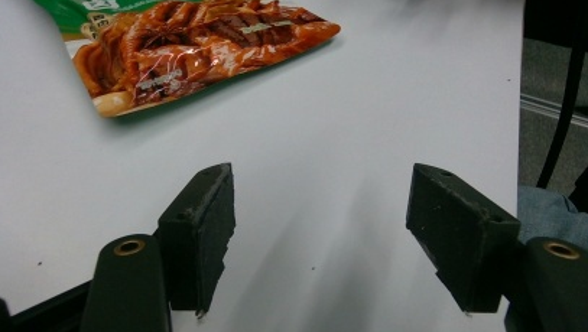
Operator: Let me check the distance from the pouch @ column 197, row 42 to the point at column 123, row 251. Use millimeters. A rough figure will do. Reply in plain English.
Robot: approx 166 millimeters
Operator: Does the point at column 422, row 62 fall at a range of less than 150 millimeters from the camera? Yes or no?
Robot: No.
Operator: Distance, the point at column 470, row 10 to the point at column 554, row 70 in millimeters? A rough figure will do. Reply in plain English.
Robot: Roughly 1535 millimeters in a straight line.
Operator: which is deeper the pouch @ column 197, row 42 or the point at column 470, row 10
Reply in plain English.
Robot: That would be the point at column 470, row 10.
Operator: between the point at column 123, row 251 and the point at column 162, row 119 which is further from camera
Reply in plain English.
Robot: It's the point at column 162, row 119.
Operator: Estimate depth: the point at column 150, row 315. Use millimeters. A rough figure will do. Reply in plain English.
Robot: About 49 millimeters from the camera.
